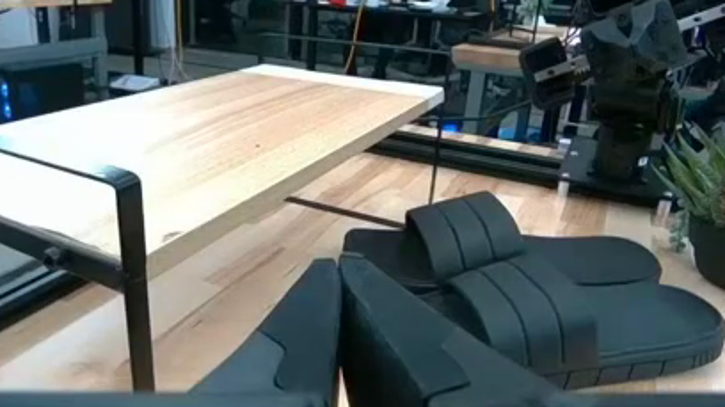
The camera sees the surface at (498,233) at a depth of 0.47 m.
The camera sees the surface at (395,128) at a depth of 0.44 m.
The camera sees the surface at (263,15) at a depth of 4.91 m.
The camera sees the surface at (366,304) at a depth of 0.08 m.
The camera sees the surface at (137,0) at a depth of 4.21 m.
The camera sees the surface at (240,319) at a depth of 0.44 m.
